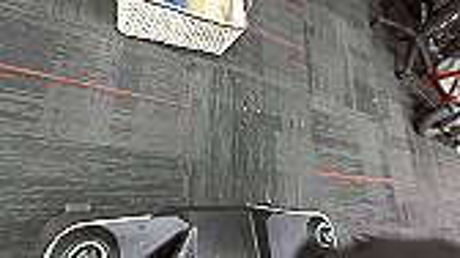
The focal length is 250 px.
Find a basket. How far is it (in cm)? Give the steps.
Location: (160, 20)
Edge pixels: (119, 27), (245, 27)
Span in the image = 245 - 119 = 126 px
Real span ~ 40.5 cm
Distance = focal length * real span / span in the image = 250 * 40.5 / 126 = 80.4 cm
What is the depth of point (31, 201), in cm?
58.2
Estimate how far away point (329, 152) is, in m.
1.19
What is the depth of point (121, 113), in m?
0.74
